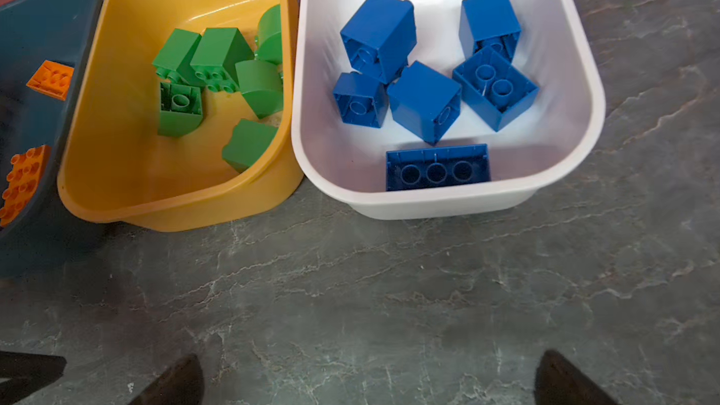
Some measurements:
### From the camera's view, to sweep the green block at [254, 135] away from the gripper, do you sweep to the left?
yes

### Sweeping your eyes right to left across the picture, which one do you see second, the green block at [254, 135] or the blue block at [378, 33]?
the green block

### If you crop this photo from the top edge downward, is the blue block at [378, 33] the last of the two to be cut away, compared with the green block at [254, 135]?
no

